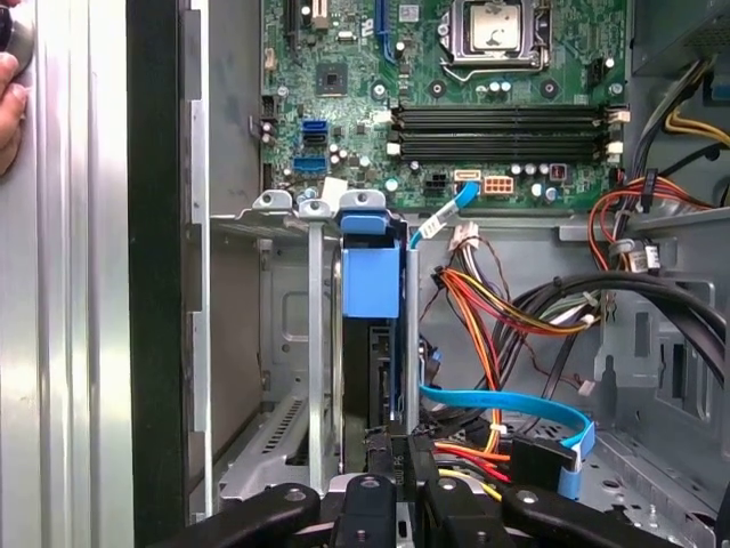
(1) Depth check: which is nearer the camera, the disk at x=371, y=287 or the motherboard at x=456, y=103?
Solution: the disk
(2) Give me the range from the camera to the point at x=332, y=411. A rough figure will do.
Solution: roughly 7 inches
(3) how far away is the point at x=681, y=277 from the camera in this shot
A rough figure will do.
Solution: roughly 10 inches
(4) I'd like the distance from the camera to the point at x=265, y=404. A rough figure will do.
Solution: roughly 12 inches
